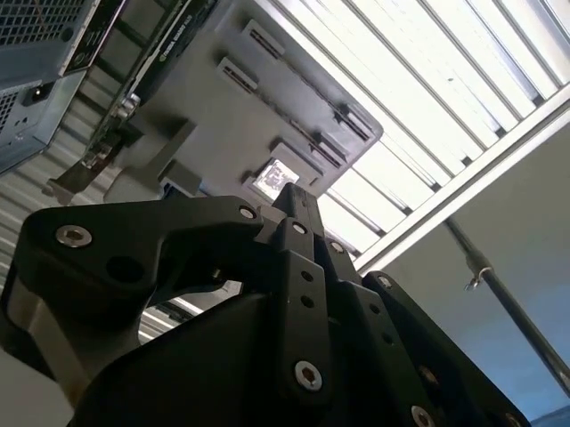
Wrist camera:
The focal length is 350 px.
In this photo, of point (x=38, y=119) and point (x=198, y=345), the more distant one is point (x=38, y=119).
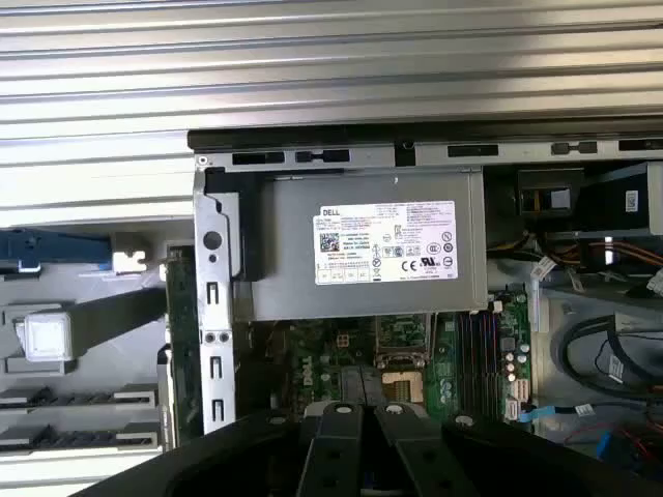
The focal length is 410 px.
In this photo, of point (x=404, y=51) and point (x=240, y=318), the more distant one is point (x=404, y=51).
